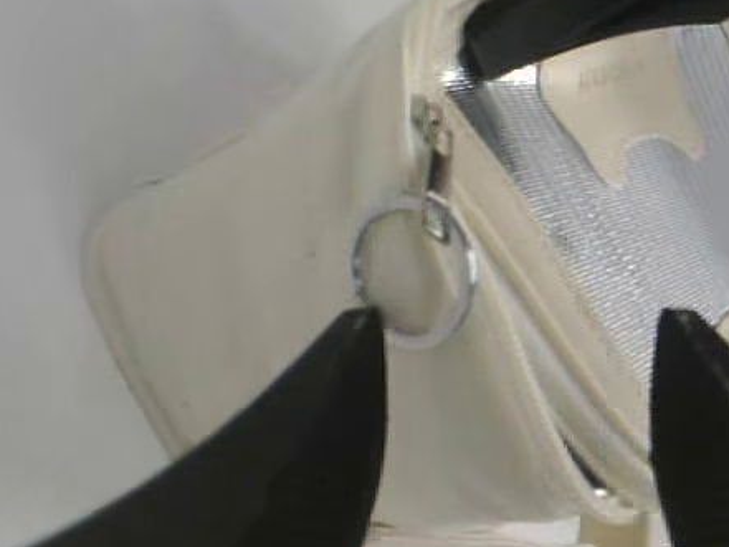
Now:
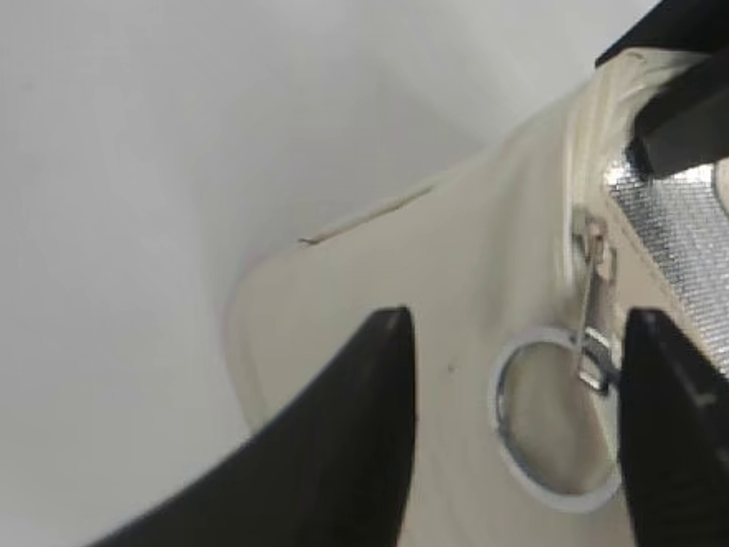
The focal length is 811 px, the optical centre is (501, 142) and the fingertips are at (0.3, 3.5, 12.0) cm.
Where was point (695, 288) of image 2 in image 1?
[523, 168]
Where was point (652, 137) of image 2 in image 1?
[480, 40]
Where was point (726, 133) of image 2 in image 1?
[544, 35]
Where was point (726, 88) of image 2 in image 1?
out of view
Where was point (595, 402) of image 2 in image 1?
[438, 248]
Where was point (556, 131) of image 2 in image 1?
[394, 35]
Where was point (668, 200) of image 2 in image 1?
[498, 99]
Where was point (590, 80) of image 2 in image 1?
out of view
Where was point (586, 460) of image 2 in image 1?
[433, 301]
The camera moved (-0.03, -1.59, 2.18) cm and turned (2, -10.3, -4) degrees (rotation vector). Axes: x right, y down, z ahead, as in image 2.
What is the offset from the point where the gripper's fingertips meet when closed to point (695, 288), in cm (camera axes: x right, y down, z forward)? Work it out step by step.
Match in image 1: (523, 168)
Lens distortion: small
With the camera's turn undone = (523, 168) rotated by (-2, 10.3, 4) degrees = (668, 204)
Parallax in y = 204 - 288 = -84 px
Pixels from centre = 204 - 142 = 62 px
Depth = (focal length * move down - pixels from centre * move ahead) / parallax = (811 * (-1.59) - 62 * 2.18) / (-84) = (-1289.49 - 135.16) / (-84) = -1424.65 / (-84) = 17.0 cm
Right of the camera = (x - centre x) * depth / focal length = (695 - 501) * 17.0 / 811 = 4.1 cm
Down from the camera = (y - centre y) * depth / focal length = (288 - 142) * 17.0 / 811 = 3.1 cm
Offset = (right, down, depth) - fingertips = (4.1, 3.1, 17.0) - (0.3, 3.5, 12.0) = (3.8, -0.4, 5.0) cm
If I closed now, would that point be between the fingertips? no
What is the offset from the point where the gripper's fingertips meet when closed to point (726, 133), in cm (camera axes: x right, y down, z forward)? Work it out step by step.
Match in image 1: (544, 35)
Lens distortion: small
With the camera's turn undone = (544, 35) rotated by (-2, 10.3, 4) degrees = (699, 70)
Parallax in y = 70 - 133 = -63 px
Pixels from centre = 70 - 142 = -72 px
Depth = (focal length * move down - pixels from centre * move ahead) / parallax = (811 * (-1.59) - (-72) * 2.18) / (-63) = (-1289.49 - (-156.96)) / (-63) = -1132.53 / (-63) = 18.0 cm
Right of the camera = (x - centre x) * depth / focal length = (726 - 501) * 18.0 / 811 = 5.0 cm
Down from the camera = (y - centre y) * depth / focal length = (133 - 142) * 18.0 / 811 = -0.2 cm
Offset = (right, down, depth) - fingertips = (5.0, -0.2, 18.0) - (0.3, 3.5, 12.0) = (4.7, -3.7, 6.0) cm
If I closed now, would that point be between the fingertips? no
